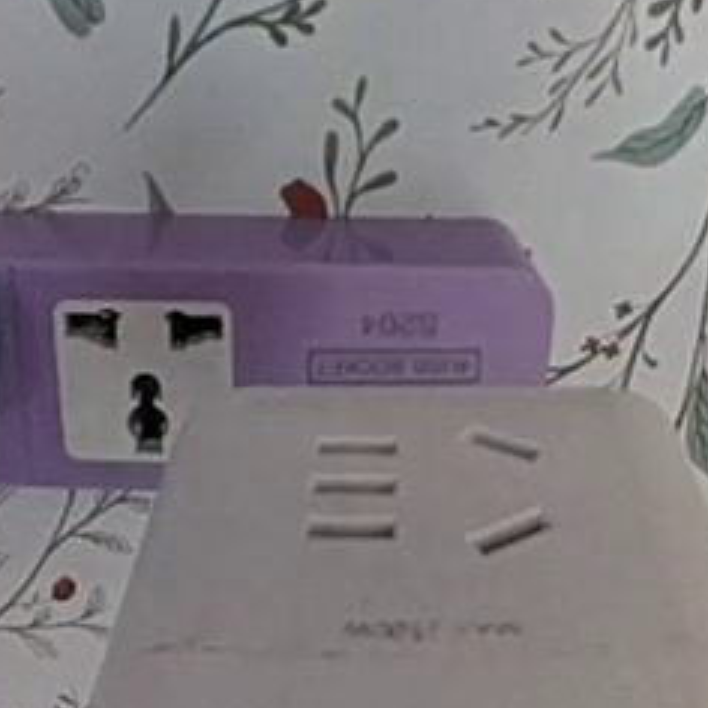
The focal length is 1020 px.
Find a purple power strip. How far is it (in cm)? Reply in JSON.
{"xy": [397, 301], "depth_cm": 19.1}
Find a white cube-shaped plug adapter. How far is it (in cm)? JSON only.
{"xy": [436, 700], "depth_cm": 6.9}
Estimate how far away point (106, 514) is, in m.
0.229
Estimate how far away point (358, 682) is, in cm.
7.0
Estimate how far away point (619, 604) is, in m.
0.079
